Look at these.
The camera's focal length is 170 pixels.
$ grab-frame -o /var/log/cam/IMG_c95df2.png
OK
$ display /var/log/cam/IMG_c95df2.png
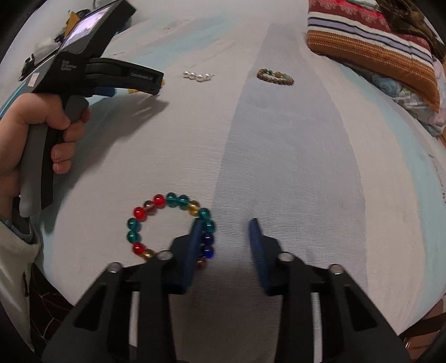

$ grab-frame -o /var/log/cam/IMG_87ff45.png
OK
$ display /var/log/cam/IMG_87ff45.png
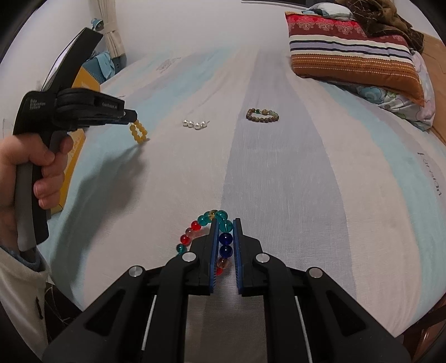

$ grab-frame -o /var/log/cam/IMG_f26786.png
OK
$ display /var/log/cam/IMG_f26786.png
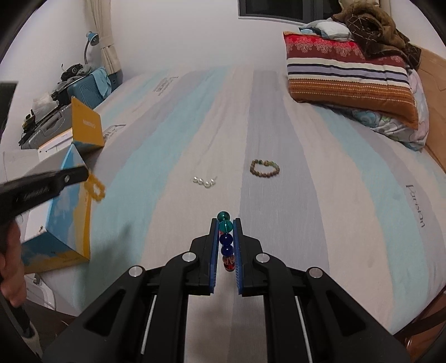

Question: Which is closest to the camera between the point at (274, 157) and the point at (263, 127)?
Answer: The point at (274, 157)

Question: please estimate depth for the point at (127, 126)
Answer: 0.560 meters

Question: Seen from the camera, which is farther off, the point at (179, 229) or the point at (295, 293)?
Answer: The point at (179, 229)

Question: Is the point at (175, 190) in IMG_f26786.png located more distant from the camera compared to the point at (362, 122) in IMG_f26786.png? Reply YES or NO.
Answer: NO

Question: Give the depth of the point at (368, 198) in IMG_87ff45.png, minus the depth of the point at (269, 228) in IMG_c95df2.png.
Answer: 0.056 meters

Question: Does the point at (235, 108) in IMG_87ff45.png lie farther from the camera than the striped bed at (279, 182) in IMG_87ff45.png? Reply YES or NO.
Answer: YES

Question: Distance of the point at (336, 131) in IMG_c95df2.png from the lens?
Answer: 0.182 meters

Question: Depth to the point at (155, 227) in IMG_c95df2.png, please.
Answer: 0.114 meters

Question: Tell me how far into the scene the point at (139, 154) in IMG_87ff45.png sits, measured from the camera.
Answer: 0.247 meters

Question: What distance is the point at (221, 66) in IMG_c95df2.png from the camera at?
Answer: 0.260 meters

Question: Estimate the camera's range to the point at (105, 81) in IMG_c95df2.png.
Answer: 0.101 meters

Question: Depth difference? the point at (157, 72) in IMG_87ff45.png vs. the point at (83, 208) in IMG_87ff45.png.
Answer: 0.574 meters

